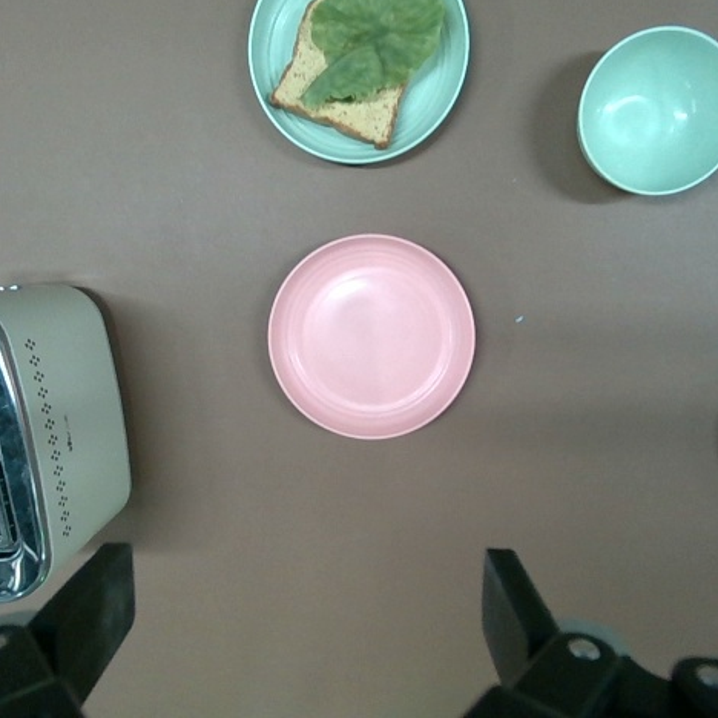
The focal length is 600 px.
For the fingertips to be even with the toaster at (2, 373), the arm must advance 0.283 m.
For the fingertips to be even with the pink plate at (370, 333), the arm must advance 0.434 m.
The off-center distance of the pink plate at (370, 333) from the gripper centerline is 0.033 m to the right.
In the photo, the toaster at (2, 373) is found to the left of the gripper.
